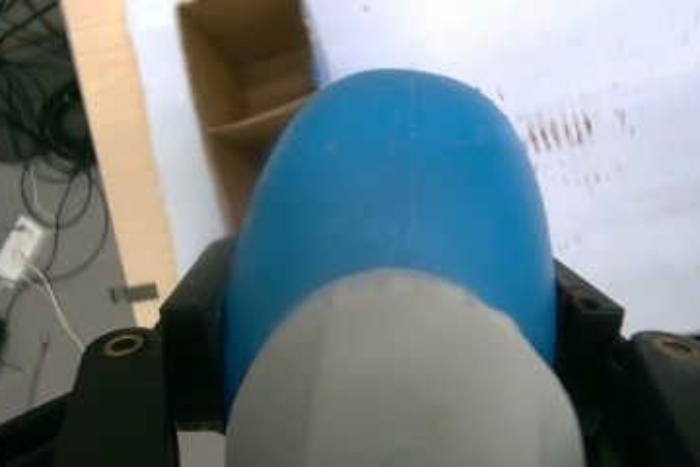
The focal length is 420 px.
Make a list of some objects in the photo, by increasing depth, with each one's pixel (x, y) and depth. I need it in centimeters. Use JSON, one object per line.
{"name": "cardboard box", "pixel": [249, 63], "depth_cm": 46.6}
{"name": "black cable", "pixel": [65, 102], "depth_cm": 122.0}

